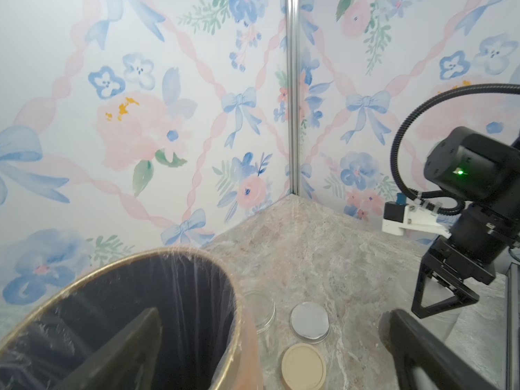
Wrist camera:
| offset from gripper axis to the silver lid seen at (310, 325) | 0.064 m to the right and 0.367 m down. |
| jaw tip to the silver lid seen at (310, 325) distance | 0.444 m. |
